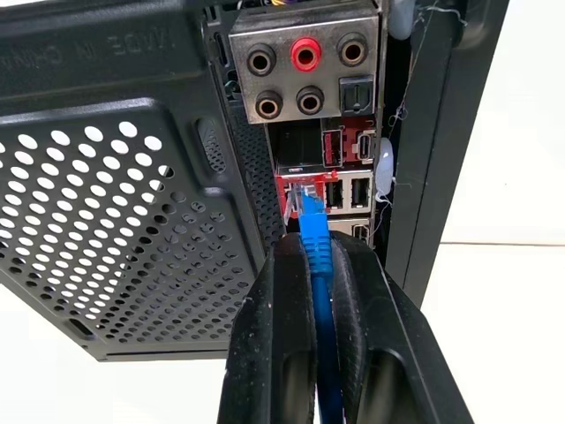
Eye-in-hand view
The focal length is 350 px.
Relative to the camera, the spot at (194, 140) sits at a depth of 10.1 centimeters.
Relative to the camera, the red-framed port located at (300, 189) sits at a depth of 11.7 centimeters.
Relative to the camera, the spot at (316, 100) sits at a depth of 9.5 centimeters.
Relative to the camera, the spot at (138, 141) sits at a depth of 9.9 centimeters.
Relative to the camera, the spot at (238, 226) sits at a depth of 12.5 centimeters.
